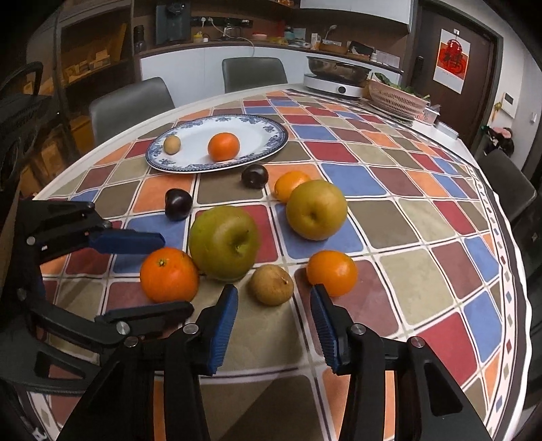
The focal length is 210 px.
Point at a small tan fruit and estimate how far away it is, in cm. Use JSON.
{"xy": [270, 284], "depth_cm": 12.2}
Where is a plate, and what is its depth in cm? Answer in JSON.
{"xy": [262, 136], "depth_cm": 29.8}
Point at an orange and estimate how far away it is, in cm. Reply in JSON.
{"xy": [334, 270], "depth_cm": 12.7}
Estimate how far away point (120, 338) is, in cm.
6.5
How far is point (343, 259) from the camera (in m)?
0.130
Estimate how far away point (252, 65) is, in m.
0.753
